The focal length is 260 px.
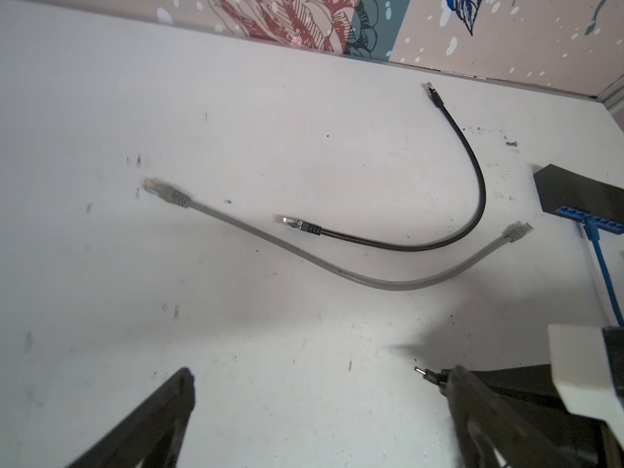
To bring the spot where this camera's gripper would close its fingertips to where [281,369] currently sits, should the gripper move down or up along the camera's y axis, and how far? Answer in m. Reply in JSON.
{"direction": "down", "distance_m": 0.059}

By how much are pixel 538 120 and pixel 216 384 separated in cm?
64.8

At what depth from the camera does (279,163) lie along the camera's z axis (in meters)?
0.313

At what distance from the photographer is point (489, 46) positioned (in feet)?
1.574

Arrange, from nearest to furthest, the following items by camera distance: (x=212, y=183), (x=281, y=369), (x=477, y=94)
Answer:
(x=281, y=369) → (x=212, y=183) → (x=477, y=94)

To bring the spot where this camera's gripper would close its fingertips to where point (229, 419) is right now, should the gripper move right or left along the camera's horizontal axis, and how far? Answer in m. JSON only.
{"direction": "left", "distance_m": 0.065}

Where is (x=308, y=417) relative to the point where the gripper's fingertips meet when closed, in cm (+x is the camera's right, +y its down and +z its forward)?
(-0.4, 9.2, 12.4)

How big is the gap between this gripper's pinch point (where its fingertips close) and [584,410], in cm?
12.7

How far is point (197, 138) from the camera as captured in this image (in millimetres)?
304

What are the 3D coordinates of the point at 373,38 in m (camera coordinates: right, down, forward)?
(0.108, -0.318, 0.446)

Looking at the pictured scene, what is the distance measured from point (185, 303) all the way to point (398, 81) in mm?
436

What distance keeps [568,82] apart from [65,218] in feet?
2.983

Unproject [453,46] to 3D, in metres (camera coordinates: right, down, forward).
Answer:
(0.263, -0.325, 0.472)

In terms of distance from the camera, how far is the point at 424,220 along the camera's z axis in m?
0.326

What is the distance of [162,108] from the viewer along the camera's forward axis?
0.309 metres

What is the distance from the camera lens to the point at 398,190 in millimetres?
336

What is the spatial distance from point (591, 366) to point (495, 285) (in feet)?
0.717

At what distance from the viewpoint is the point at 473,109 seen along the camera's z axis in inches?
17.53

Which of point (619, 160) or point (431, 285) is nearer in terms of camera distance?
point (431, 285)

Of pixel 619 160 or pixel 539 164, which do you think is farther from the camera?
pixel 619 160

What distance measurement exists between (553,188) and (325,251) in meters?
0.362

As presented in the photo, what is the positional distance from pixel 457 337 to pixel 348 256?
139 mm

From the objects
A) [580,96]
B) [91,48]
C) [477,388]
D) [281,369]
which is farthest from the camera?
[580,96]

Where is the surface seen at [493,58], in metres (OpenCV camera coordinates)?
(0.358, -0.323, 0.500)

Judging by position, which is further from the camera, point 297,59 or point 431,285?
point 297,59

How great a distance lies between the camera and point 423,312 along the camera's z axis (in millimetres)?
276

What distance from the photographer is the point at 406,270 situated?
292mm
